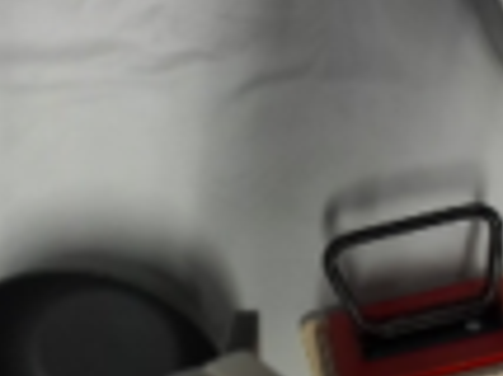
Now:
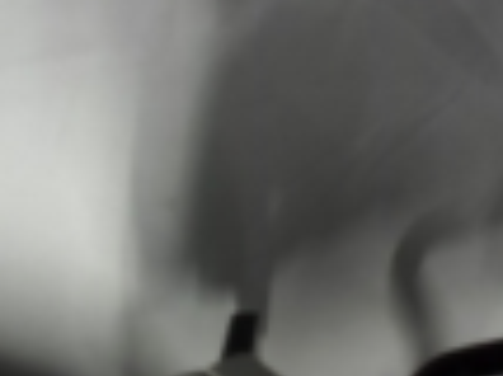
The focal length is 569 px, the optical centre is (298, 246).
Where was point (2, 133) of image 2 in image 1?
[153, 154]
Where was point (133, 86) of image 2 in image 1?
[204, 132]
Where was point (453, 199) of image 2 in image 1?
[339, 171]
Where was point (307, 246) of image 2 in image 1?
[278, 196]
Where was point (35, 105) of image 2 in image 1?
[166, 142]
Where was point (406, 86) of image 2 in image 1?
[311, 125]
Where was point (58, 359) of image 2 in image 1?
[170, 257]
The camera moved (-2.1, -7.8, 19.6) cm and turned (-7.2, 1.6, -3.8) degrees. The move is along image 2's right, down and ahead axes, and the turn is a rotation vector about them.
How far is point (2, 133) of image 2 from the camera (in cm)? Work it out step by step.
Match in image 1: (153, 154)
Lens distortion: small
Without the rotation = (153, 154) rotated by (7.2, -1.6, 3.8) degrees = (140, 67)
Parallax in x = 140 − 2 = 138 px
Pixels from centre = 140 − 298 = -158 px
Depth = (focal length × move right − pixels from centre × move ahead) / parallax = (569 × (-2.1) − (-158) × 19.6) / 138 = (-1194.9 − (-3096.8)) / 138 = 1901.9 / 138 = 13.8 cm
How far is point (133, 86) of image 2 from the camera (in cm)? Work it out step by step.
Match in image 1: (204, 132)
Lens distortion: small
Without the rotation = (204, 132) rotated by (7.2, -1.6, 3.8) degrees = (195, 48)
Parallax in x = 195 − 133 = 62 px
Pixels from centre = 195 − 298 = -103 px
Depth = (focal length × move right − pixels from centre × move ahead) / parallax = (569 × (-2.1) − (-103) × 19.6) / 62 = (-1194.9 − (-2018.8)) / 62 = 823.9 / 62 = 13.3 cm
